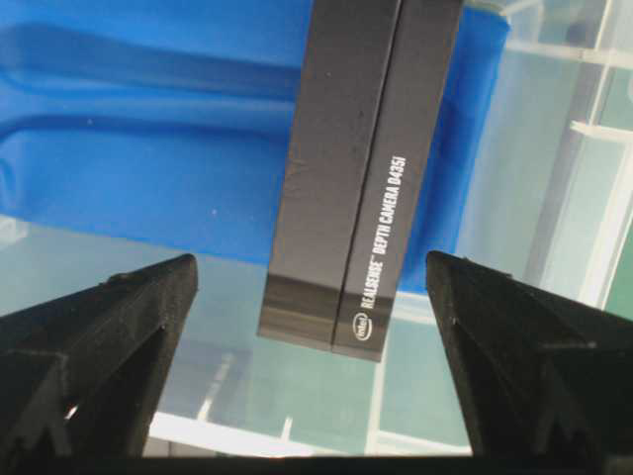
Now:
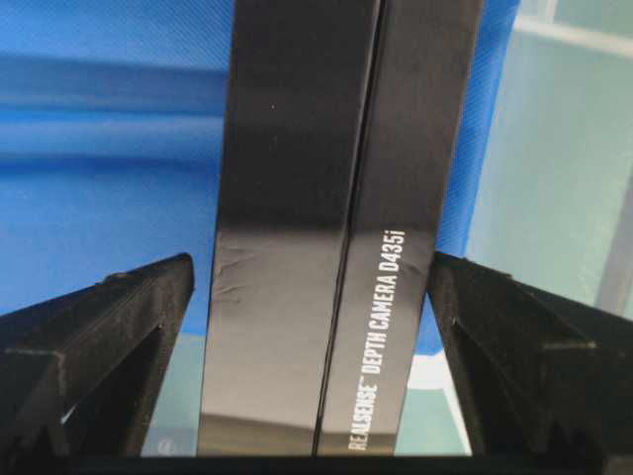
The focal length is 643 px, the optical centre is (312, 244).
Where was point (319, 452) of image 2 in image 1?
[342, 308]
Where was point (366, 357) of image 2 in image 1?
[376, 242]
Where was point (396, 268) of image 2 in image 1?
[398, 182]
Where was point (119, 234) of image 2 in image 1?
[212, 182]
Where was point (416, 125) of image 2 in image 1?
[416, 90]
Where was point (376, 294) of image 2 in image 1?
[385, 199]
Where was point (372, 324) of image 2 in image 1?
[381, 219]
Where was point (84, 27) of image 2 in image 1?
[205, 33]
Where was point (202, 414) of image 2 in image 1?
[267, 274]
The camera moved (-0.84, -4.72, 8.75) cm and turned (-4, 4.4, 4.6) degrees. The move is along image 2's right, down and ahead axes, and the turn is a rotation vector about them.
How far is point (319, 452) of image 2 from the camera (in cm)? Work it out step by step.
In image 1: (342, 308)
Lens distortion: small
Without the rotation = (342, 308) rotated by (4, -4.4, -4.6) degrees = (296, 262)
Shift in y = 262 - 452 = -190 px
Pixels from centre = 262 - 244 = 18 px
Depth = (focal length * move down - pixels from centre * move ahead) / shift = (643 * (-4.72) - 18 * 8.75) / (-190) = (-3034.96 - 157.5) / (-190) = -3192.46 / (-190) = 16.8 cm
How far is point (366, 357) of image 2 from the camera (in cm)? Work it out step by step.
In image 1: (376, 242)
Lens distortion: small
Without the rotation = (376, 242) rotated by (4, -4.4, -4.6) degrees = (324, 194)
Shift in y = 194 - 357 = -163 px
Pixels from centre = 194 - 244 = -50 px
Depth = (focal length * move down - pixels from centre * move ahead) / shift = (643 * (-4.72) - (-50) * 8.75) / (-163) = (-3034.96 - (-437.5)) / (-163) = -2597.46 / (-163) = 15.9 cm
